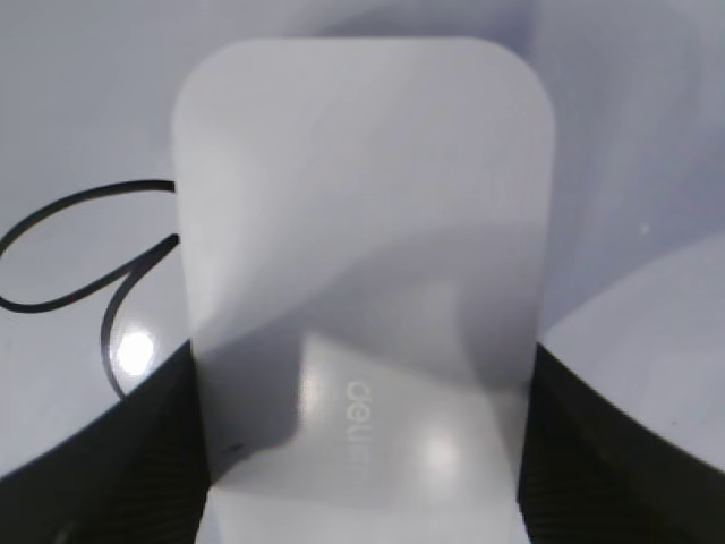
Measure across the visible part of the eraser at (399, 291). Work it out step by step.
True size ~ 6.0 cm
Edge pixels: (187, 291), (540, 291)
Size in pixels = 540 - 187 = 353 px
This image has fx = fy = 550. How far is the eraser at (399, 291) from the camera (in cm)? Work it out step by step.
Distance = focal length * true size / size in pixels = 550 * 6.0 / 353 = 9.3 cm
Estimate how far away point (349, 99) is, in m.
0.085
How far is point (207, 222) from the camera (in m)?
0.092
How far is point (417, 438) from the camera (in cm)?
10.2
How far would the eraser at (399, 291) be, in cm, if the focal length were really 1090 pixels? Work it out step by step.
Distance = focal length * true size / size in pixels = 1090 * 6.0 / 353 = 18.5 cm
